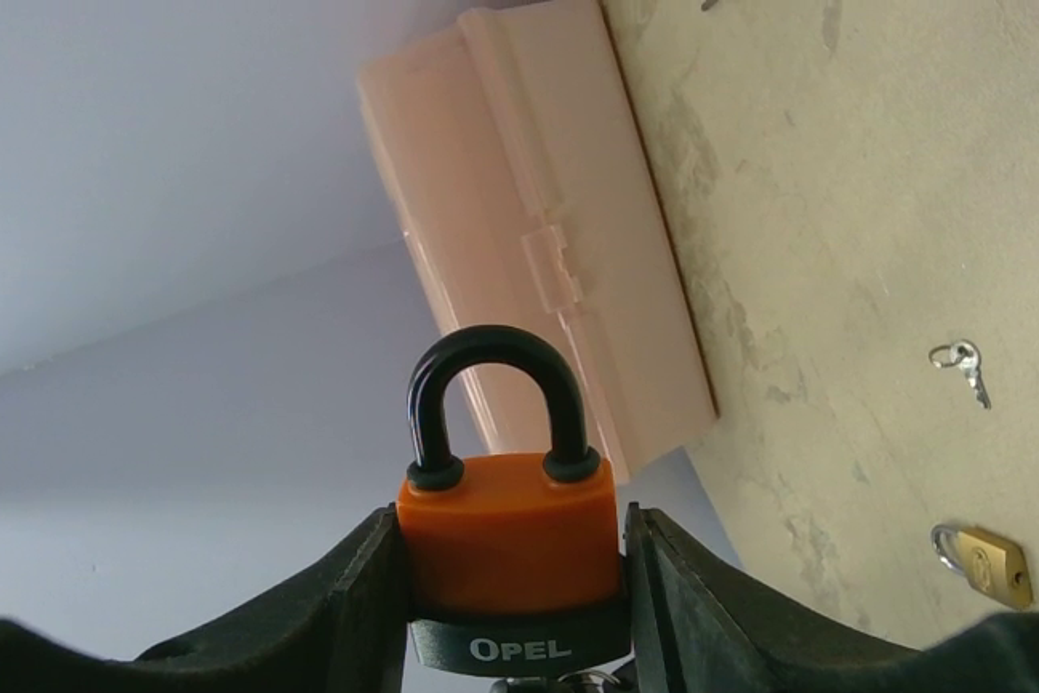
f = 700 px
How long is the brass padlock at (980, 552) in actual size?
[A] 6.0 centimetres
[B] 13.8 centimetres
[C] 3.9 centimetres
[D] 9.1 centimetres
A
